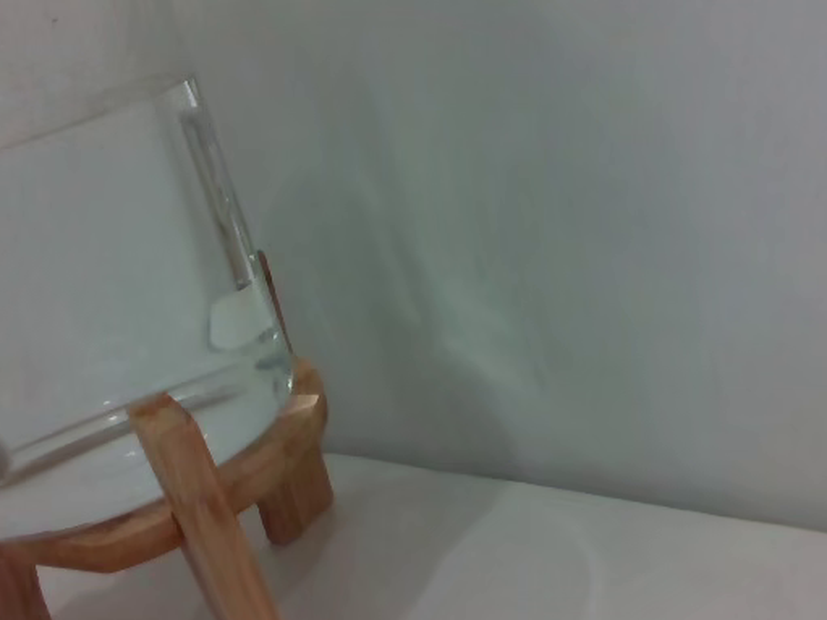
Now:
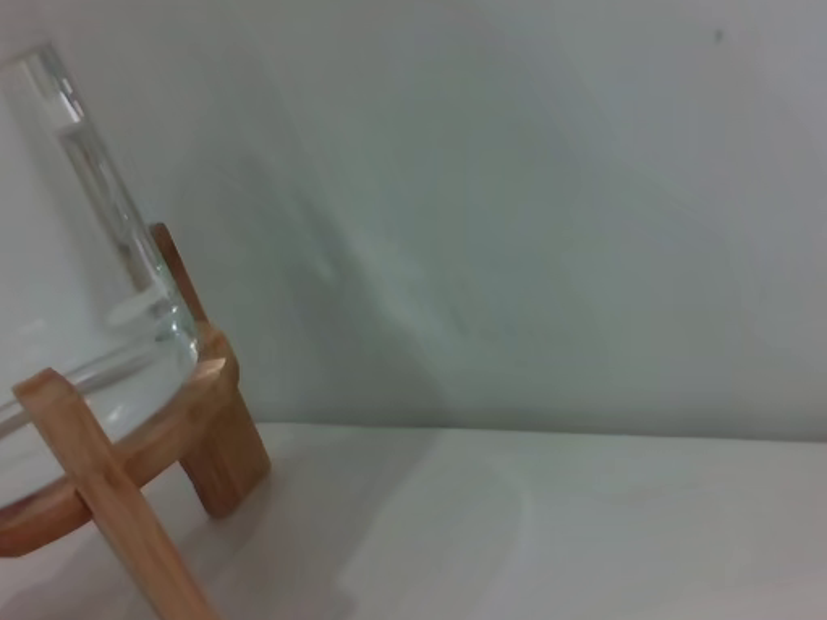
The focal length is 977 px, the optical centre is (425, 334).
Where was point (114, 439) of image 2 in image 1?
[211, 466]
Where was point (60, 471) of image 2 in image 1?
[158, 493]
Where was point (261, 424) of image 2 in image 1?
[327, 455]
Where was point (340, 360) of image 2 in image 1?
[414, 400]
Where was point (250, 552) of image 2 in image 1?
[311, 585]
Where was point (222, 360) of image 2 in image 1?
[315, 396]
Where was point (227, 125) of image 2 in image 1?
[335, 161]
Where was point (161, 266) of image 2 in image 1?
[265, 291]
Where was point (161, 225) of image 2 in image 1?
[261, 252]
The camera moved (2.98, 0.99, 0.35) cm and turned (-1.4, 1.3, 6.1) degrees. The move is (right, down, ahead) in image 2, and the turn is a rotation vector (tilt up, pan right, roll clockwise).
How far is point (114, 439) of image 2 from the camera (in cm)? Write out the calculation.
Same point in image 1: (211, 466)
Lens distortion: small
Corrected for the turn = (211, 466) rotated by (1.4, -1.3, -6.1) degrees = (202, 466)
Parallax in x = 202 - 114 = 88 px
Pixels from centre = 202 - 425 = -223 px
Depth = (focal length · move right - pixels from centre · move ahead) / parallax = (977 · 2.98 - (-223) · 0.35) / 88 = (2911.46 - (-78.05)) / 88 = 2989.51 / 88 = 34.0 cm
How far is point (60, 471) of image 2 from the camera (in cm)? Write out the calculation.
Same point in image 1: (158, 493)
Lens distortion: small
Corrected for the turn = (158, 493) rotated by (1.4, -1.3, -6.1) degrees = (152, 498)
Parallax in x = 152 - 60 = 92 px
Pixels from centre = 152 - 425 = -273 px
Depth = (focal length · move right - pixels from centre · move ahead) / parallax = (977 · 2.98 - (-273) · 0.35) / 92 = (2911.46 - (-95.55)) / 92 = 3007.01 / 92 = 32.7 cm
